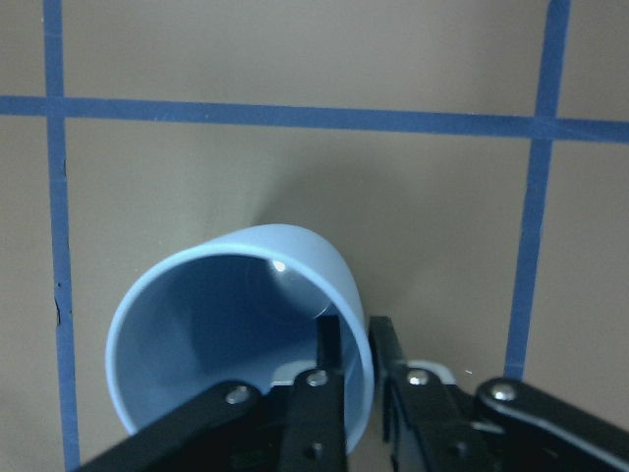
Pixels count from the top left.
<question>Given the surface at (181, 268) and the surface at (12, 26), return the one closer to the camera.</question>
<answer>the surface at (181, 268)</answer>
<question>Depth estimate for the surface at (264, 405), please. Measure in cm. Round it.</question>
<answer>10cm</answer>
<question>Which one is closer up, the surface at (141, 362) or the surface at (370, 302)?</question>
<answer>the surface at (141, 362)</answer>
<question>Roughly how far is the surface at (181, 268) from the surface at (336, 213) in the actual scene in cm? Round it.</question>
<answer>9cm</answer>
